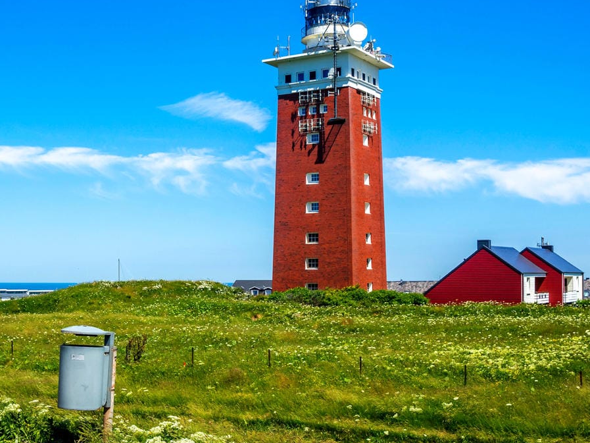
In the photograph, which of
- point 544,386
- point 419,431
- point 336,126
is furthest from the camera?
point 336,126

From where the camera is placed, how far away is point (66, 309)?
4944 centimetres

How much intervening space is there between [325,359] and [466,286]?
40857 millimetres

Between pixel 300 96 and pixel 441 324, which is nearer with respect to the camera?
pixel 441 324

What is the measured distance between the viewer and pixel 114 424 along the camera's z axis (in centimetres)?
1434

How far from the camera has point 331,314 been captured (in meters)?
45.2

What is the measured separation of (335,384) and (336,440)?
453 cm

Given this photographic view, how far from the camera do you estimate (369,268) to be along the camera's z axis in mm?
59063

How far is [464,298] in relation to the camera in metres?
65.0

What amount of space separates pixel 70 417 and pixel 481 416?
9.85 meters

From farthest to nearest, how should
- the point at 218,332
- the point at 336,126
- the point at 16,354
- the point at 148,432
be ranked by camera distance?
the point at 336,126
the point at 218,332
the point at 16,354
the point at 148,432

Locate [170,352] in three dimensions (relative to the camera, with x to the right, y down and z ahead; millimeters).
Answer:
(-4382, 4609, 27629)

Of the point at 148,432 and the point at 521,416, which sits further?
the point at 521,416

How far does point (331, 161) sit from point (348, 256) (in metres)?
6.86

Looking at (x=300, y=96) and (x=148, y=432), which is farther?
(x=300, y=96)

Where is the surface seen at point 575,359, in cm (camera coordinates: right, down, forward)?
(826, 410, 2540)

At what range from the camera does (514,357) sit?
1033 inches

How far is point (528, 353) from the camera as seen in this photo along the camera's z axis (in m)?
26.9

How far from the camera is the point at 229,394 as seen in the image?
21751 millimetres

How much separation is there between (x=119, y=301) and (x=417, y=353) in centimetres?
2885

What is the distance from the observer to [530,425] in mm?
18935

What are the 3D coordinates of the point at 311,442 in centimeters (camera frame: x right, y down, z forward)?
(31, 480, 1763)

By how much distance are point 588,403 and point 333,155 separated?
38.2 metres
